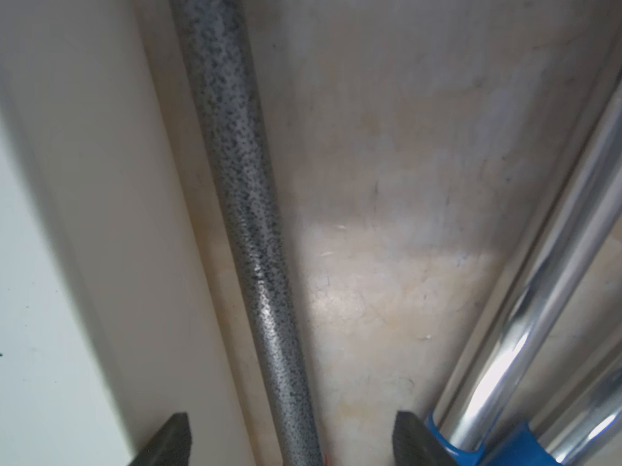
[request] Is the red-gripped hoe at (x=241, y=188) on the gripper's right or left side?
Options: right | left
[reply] left
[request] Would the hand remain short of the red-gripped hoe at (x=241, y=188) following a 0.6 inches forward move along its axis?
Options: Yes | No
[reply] Yes
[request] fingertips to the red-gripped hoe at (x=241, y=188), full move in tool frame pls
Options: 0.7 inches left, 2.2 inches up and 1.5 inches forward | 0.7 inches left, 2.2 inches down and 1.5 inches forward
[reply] 0.7 inches left, 2.2 inches up and 1.5 inches forward
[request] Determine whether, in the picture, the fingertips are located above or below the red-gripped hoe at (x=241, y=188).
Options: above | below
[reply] below
